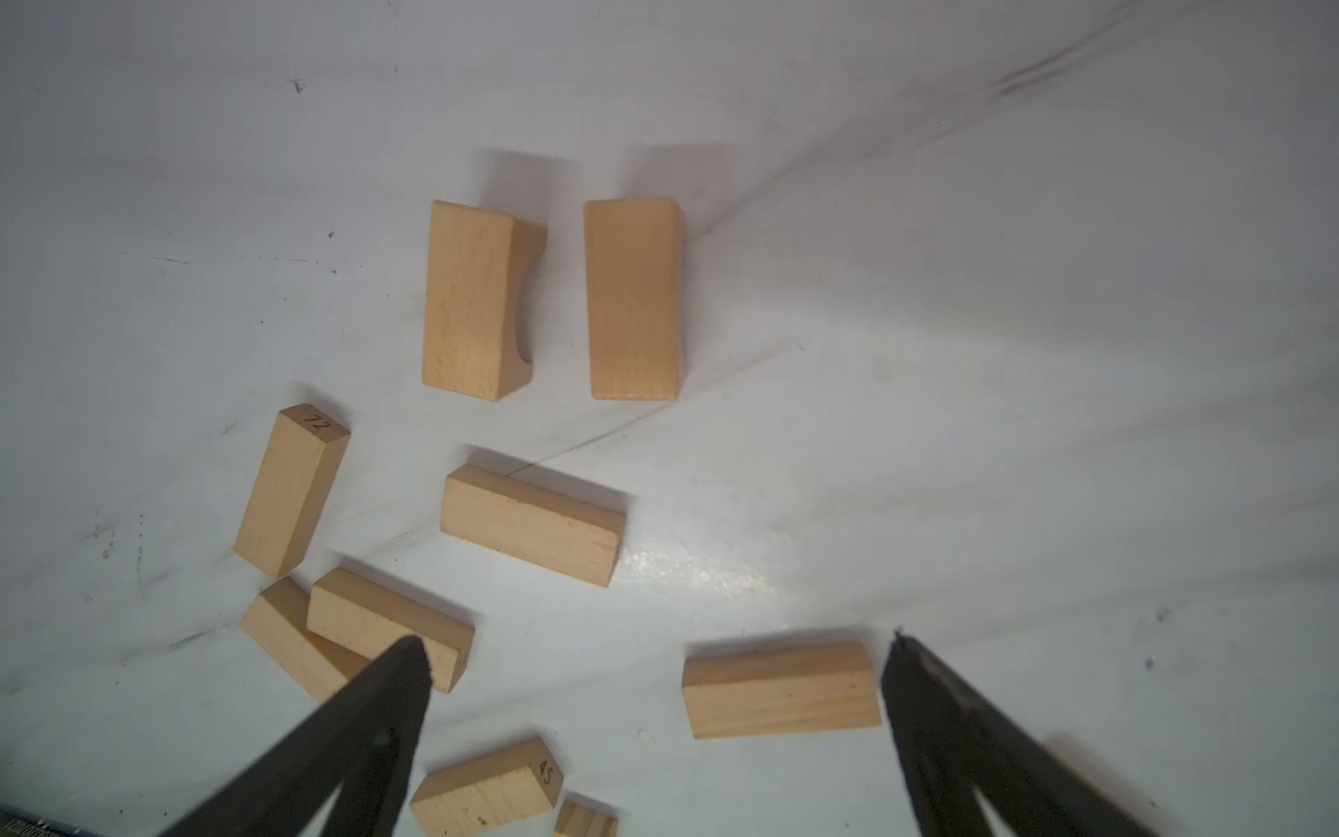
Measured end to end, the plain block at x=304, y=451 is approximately 3.1 in.
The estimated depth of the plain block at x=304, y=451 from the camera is 7.9 in.
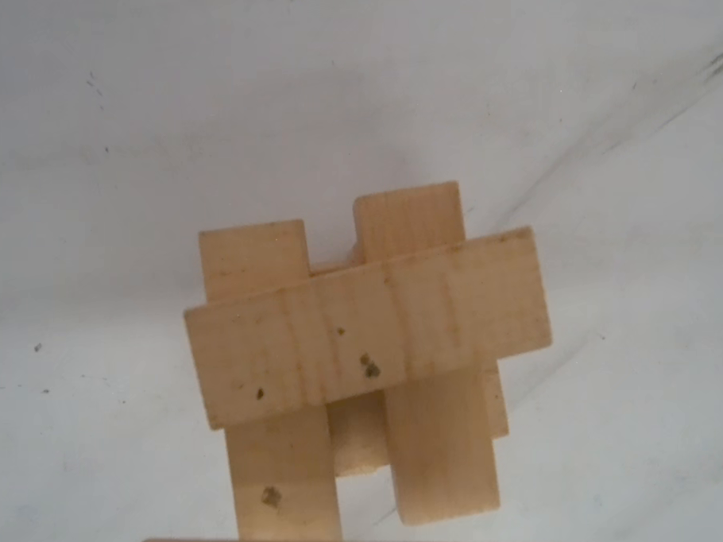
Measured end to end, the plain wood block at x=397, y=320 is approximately 2.9 in.
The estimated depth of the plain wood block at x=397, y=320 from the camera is 4.4 in.
